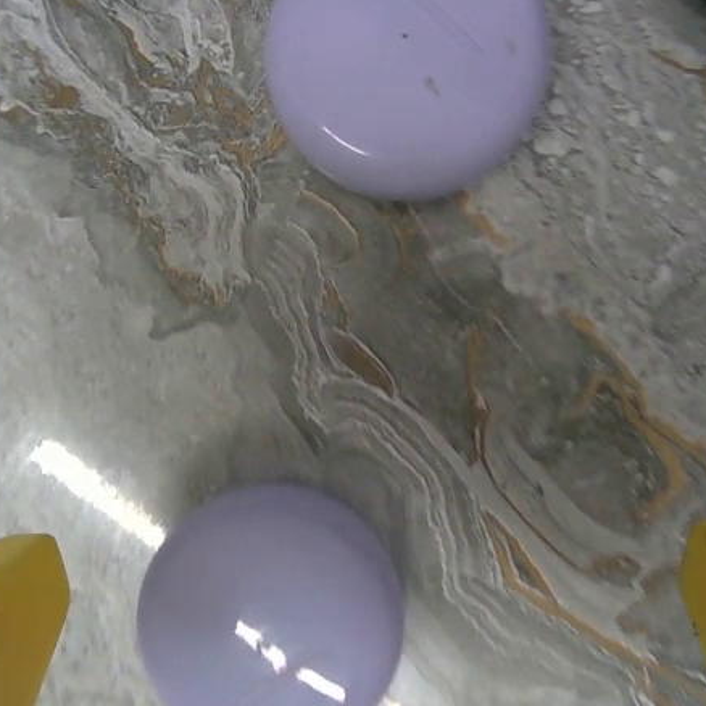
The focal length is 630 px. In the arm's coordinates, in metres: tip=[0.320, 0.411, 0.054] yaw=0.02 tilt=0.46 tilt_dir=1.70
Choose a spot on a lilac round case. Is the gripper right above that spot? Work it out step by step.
Lilac round case: pixel (273, 597)
Where the gripper would land: (382, 496)
Offset right in the picture: about -0.019 m
Offset up in the picture: about -0.014 m
Picture right, in the arm's axes = (cos(yaw), sin(yaw)) = (cos(0.02), sin(0.02)) = (1.000, 0.020)
Picture up, in the arm's axes = (-sin(yaw), cos(yaw)) = (-0.020, 1.000)
Move = offset right * picture right + offset up * picture up = -0.019 * (1.000, 0.020) + (-0.014) * (-0.020, 1.000) = (-0.019, -0.014) m
New position = tip + move = (0.320, 0.411) + (-0.019, -0.014) = (0.301, 0.397) m
Length of the move = sqrt((-0.019)^2 + (-0.014)^2) = 0.024 m
Lined up (within 0.02 m)? 0.024 >= 0.02, so no
